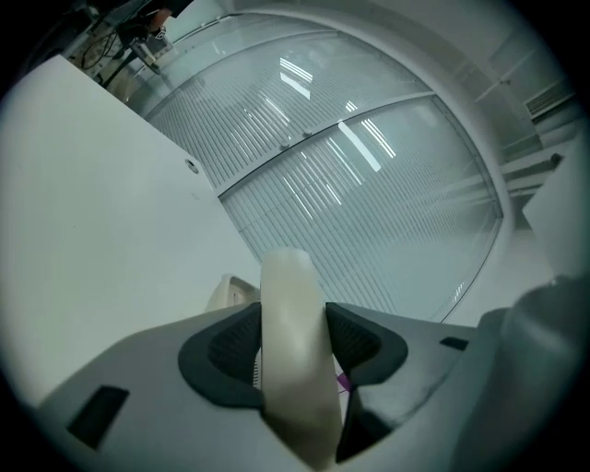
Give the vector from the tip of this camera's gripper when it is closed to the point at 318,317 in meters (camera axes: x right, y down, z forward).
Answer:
(0.008, 0.003, -0.024)

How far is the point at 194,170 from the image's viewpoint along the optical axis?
1.352 feet

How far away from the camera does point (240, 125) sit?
513 millimetres

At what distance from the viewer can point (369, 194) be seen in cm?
49.7

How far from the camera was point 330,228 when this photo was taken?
500 millimetres

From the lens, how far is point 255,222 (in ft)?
1.679

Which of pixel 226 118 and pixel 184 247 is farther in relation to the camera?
pixel 226 118

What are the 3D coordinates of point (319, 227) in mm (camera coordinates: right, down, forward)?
(87, -27, 502)

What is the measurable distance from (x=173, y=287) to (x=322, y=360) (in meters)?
0.204

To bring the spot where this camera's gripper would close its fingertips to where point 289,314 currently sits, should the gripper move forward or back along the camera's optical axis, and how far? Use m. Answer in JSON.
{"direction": "back", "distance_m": 0.028}

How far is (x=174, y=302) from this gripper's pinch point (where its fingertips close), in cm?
17.3

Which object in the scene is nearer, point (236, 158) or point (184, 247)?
point (184, 247)

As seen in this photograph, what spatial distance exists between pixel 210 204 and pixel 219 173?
183mm

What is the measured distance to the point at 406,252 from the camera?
1.581ft

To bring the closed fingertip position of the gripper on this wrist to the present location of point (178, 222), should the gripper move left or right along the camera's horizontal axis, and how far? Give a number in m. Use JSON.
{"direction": "left", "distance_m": 0.242}

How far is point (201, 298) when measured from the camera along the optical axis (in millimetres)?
186

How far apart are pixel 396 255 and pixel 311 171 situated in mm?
479

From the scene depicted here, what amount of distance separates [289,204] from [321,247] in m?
0.197

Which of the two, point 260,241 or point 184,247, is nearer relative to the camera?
point 184,247

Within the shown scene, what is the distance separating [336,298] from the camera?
0.487 m

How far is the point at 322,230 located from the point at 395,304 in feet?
1.475

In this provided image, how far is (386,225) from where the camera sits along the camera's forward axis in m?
0.490

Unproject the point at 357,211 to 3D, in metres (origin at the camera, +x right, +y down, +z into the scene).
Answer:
(0.233, -0.087, 0.497)

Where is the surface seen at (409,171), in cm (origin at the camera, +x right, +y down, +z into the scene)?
(51.4, -28.7, 49.1)

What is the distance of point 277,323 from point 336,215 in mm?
470
